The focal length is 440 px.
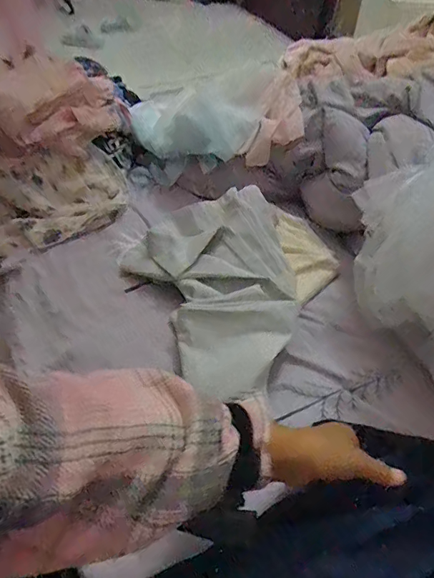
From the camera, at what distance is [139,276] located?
27.19 inches

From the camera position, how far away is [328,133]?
77.1 cm

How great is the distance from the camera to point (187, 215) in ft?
2.356

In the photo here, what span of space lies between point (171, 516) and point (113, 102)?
719 millimetres

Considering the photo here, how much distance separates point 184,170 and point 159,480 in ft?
2.100

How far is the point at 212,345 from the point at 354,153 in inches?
16.28

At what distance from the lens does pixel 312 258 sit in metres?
0.721

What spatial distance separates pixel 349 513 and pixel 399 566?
0.064 m

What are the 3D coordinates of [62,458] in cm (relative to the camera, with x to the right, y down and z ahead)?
(-10.0, 11.0, 28.2)

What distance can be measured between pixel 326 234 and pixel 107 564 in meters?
0.569

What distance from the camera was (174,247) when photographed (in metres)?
0.678

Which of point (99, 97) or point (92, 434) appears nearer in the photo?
point (92, 434)

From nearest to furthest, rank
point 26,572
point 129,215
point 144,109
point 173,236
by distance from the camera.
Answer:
point 26,572, point 173,236, point 129,215, point 144,109

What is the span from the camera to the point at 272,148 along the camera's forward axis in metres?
0.810

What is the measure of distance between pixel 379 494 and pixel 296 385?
170 millimetres

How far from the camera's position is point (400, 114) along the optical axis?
745 mm

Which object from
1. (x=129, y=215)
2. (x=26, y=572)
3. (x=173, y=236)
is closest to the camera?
(x=26, y=572)

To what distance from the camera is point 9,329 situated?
0.726m

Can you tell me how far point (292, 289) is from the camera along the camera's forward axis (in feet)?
2.091

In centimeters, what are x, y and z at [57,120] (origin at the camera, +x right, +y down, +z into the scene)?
(-28.2, -29.9, 77.4)

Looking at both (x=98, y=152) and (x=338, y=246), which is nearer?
(x=338, y=246)

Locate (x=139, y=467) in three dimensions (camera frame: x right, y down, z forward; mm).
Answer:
(-56, 130, 317)

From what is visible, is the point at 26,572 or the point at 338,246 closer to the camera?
the point at 26,572
